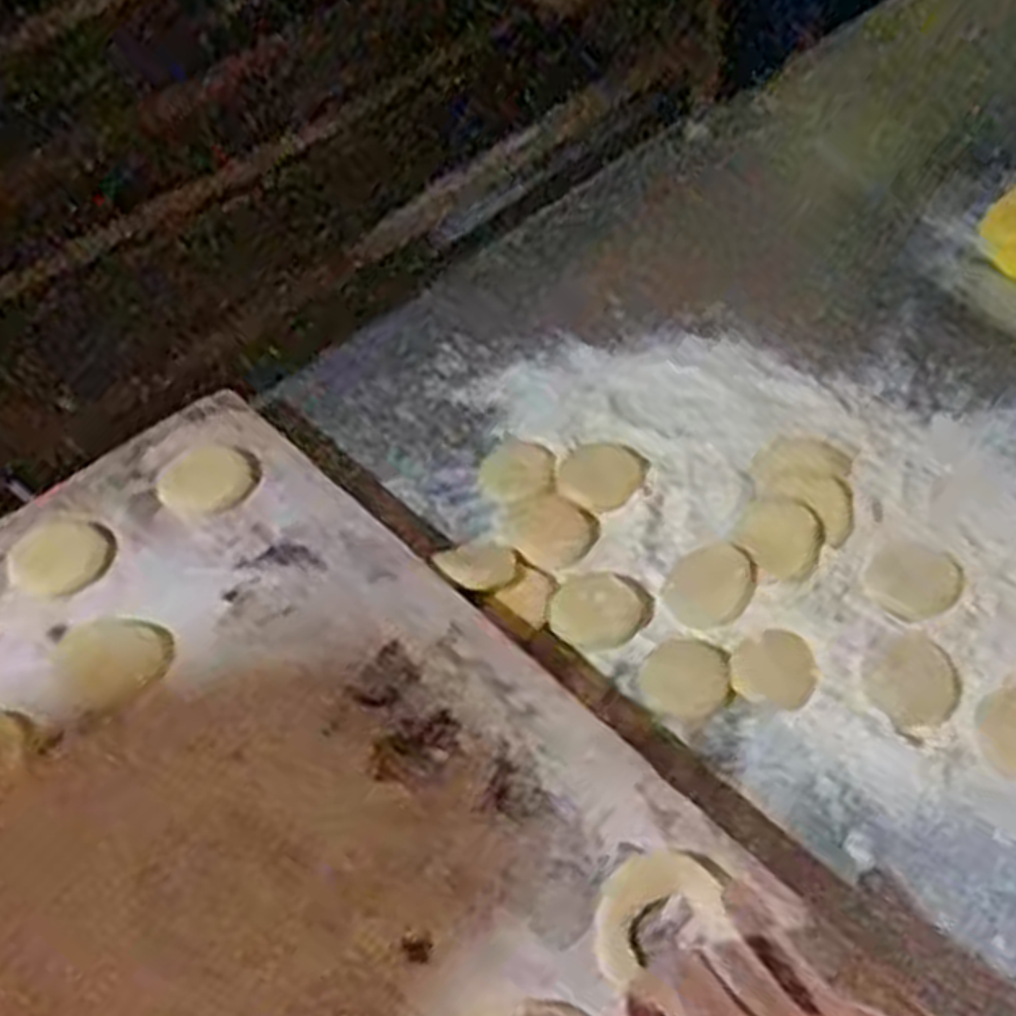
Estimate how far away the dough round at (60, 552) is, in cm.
63.8
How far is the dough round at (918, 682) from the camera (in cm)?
62.6
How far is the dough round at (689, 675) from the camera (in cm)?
63.2
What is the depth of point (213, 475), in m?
0.668
